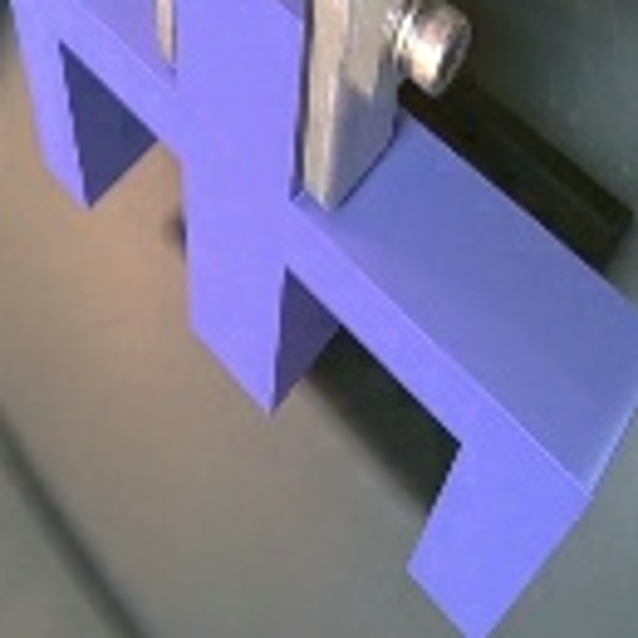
> Report the point-to-point distance between the spot at pixel (179, 287) and the spot at pixel (473, 66). [cm]
The direct distance between the spot at pixel (179, 287) and the spot at pixel (473, 66) works out to 13.5 cm.
> What's the camera's distance to the spot at pixel (287, 507) (cm)?
The z-distance from the camera to the spot at pixel (287, 507) is 30.4 cm.
> Any idea how far the spot at pixel (287, 507) is from the spot at pixel (365, 139) (cm)?
The distance separating the spot at pixel (287, 507) and the spot at pixel (365, 139) is roughly 18.7 cm.
> how much farther is the spot at pixel (179, 287) compared to the spot at pixel (365, 139)
[cm]
The difference in camera distance, the spot at pixel (179, 287) minus the spot at pixel (365, 139), is 18.0 cm.
> Determine the distance from the spot at pixel (267, 203) to the spot at pixel (311, 615). [cm]
A straight line from the spot at pixel (267, 203) to the spot at pixel (311, 615) would be 18.8 cm long.
> Give the depth of the spot at pixel (267, 203) relative to the camera. [cm]
The distance between the lens and the spot at pixel (267, 203) is 14.8 cm.
> Where along the depth axis is the spot at pixel (17, 203), counting from the camera (cm)?
Seen from the camera, the spot at pixel (17, 203) lies at a depth of 35.3 cm.
